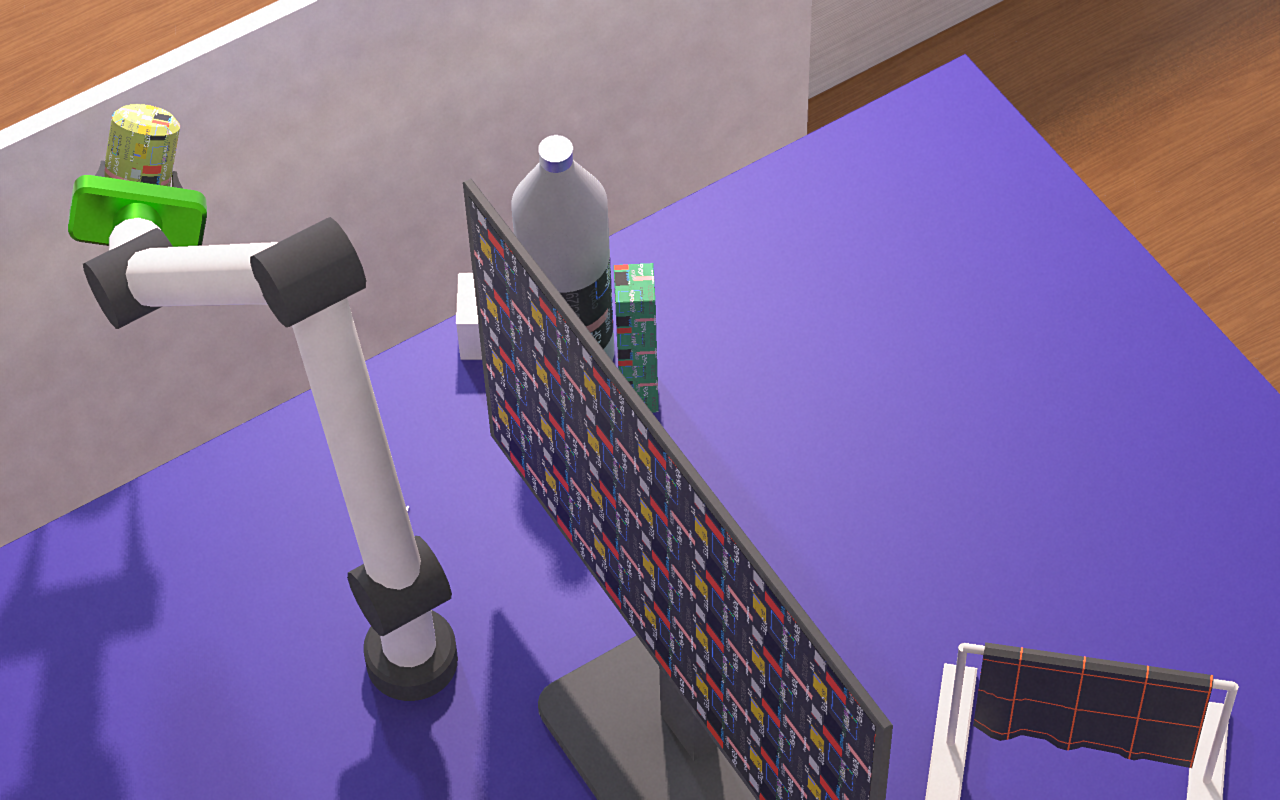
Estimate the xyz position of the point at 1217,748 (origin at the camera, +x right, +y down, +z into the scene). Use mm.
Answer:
(498, 300, 2598)

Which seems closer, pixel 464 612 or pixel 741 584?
pixel 741 584

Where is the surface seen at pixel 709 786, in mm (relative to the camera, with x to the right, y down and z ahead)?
(61, 341, 2663)

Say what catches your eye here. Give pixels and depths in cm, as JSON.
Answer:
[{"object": "box", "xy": [637, 329], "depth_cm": 279.0}]

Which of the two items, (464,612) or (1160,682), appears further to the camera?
(464,612)

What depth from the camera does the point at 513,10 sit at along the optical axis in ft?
10.396

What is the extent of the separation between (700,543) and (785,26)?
1.275 metres

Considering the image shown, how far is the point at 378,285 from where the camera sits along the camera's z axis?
3389 mm

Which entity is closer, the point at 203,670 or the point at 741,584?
the point at 741,584

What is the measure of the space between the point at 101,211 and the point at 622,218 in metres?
1.014

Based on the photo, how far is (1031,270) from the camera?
117.75 inches

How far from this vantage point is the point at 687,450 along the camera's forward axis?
9.442ft

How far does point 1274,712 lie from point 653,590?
608 mm

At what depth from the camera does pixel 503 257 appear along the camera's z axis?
2429mm

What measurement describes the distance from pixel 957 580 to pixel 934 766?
20.2cm

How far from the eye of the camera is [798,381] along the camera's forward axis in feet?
9.582

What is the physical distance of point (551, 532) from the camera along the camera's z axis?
282.9 centimetres

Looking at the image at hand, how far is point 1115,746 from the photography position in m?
2.608
